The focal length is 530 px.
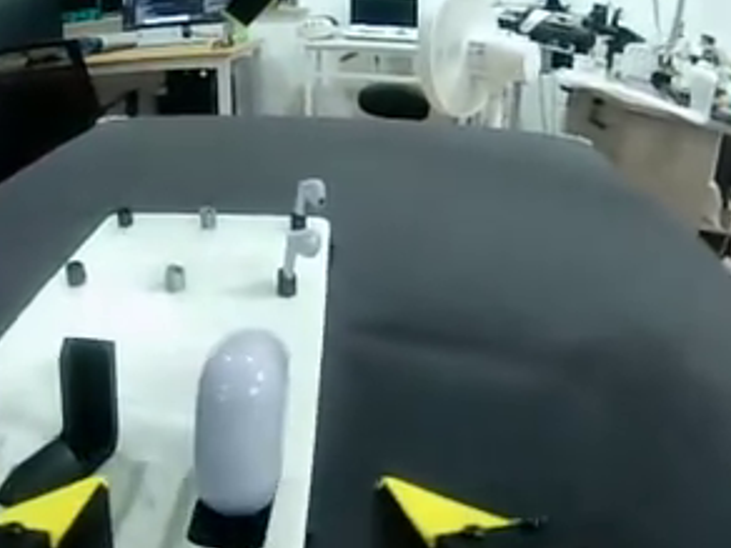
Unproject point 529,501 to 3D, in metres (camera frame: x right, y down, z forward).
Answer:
(0.063, 0.080, 0.173)

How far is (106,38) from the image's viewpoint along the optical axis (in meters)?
2.26

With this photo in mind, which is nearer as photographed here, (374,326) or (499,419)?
(499,419)

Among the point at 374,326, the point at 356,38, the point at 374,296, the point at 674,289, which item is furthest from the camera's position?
the point at 356,38

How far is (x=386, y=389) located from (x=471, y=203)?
9.48 inches

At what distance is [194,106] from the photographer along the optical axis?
218.0cm

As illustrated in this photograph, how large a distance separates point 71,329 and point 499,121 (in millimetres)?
1159

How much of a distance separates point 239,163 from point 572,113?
4.980 feet

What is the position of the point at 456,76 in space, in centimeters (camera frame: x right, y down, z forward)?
(23.0, -45.6, 116.5)

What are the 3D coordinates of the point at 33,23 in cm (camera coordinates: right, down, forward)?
(-163.0, -134.3, 210.4)

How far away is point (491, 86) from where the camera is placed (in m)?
1.13

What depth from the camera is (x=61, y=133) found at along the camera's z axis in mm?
1678

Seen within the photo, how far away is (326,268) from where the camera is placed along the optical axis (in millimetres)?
301

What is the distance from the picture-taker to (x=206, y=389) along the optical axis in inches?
4.98

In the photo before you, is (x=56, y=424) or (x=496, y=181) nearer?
(x=56, y=424)

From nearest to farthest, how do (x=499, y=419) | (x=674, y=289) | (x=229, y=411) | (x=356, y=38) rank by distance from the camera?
(x=229, y=411), (x=499, y=419), (x=674, y=289), (x=356, y=38)

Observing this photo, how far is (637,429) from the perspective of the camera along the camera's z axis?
0.21 meters

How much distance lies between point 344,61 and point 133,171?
2097 mm

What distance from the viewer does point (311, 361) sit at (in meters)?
0.23

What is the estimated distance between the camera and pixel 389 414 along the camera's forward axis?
210 mm

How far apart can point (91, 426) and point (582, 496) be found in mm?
181

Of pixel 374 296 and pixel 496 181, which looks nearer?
pixel 374 296

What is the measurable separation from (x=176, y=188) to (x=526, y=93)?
2.14 metres
